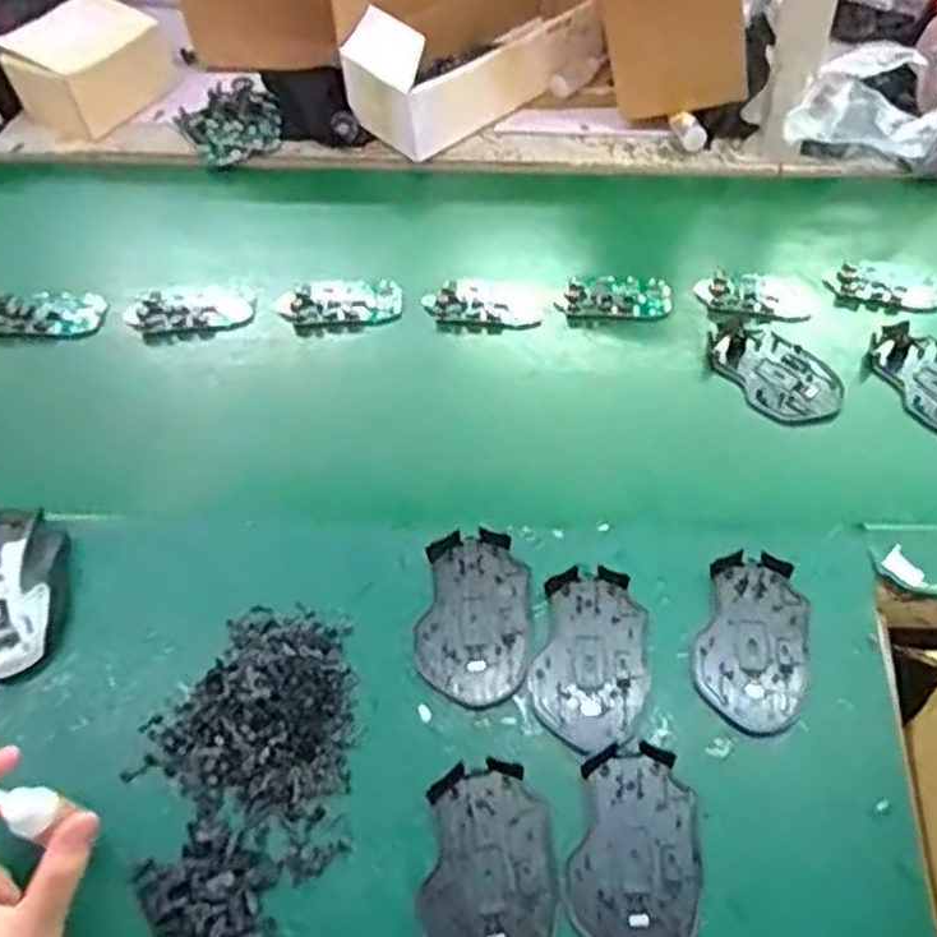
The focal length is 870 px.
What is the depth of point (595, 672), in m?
0.56
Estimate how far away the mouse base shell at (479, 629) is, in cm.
57.3
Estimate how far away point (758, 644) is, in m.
0.56
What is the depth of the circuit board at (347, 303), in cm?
74.3
